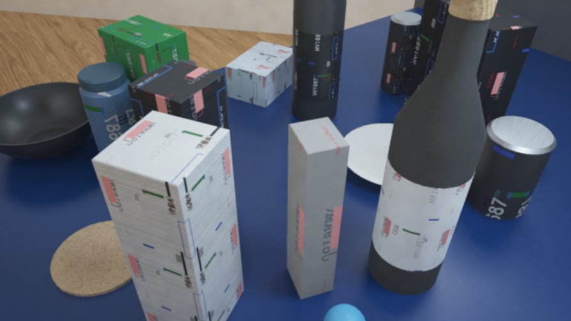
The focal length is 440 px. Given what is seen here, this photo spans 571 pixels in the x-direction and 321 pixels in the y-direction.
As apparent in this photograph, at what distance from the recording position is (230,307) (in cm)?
43.6

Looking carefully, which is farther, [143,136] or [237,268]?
[237,268]

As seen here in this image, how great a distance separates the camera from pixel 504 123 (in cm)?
51.5

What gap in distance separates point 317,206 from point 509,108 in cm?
53.2

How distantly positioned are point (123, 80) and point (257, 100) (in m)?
0.252

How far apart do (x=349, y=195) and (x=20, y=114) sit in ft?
1.700

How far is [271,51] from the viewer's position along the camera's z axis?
2.570 feet

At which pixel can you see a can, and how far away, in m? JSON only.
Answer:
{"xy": [510, 166], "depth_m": 0.493}

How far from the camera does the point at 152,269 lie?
365mm

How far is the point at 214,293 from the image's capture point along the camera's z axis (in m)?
0.388

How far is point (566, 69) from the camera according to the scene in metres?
0.865

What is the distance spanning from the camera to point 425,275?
0.439 m

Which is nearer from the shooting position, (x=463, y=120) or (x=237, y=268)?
(x=463, y=120)

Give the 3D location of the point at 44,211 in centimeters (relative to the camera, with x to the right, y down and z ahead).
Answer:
(-30.2, 6.5, 55.2)

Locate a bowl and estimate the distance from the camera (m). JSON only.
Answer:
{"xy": [42, 121], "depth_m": 0.693}

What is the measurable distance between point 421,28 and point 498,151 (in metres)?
0.240

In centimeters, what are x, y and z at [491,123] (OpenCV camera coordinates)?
(24.1, -4.3, 51.4)

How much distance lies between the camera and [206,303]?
377mm

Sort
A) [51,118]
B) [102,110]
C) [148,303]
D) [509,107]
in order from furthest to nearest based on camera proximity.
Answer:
[509,107]
[51,118]
[102,110]
[148,303]

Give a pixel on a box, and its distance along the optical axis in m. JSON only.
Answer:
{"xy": [315, 203], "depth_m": 0.372}
